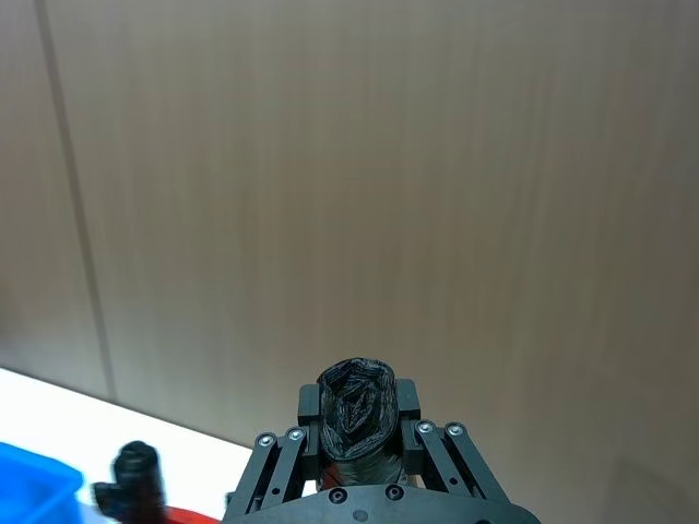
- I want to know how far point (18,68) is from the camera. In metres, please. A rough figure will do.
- 0.54 metres
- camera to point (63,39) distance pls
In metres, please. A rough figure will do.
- 0.50 metres
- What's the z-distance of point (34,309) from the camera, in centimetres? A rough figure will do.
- 67 centimetres
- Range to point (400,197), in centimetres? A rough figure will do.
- 41 centimetres
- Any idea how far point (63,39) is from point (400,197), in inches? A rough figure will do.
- 17 inches
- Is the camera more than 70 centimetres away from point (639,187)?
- No
